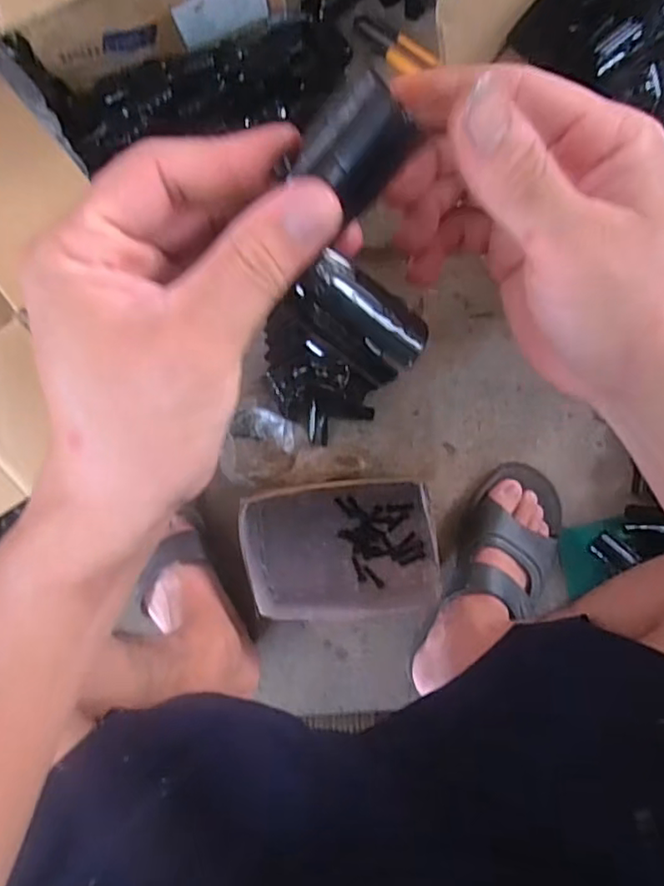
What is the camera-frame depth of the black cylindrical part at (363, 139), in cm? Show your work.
Edge pixels: (382, 78), (290, 175)
Actual size across the view ≈ 4.3 cm
Apparent size = √((382 - 290)² + (175 - 78)²) = 134 px
Focal length ≈ 600 px
Depth = focal length · actual size / apparent size = 600 · 4.3 / 134 = 19.3 cm
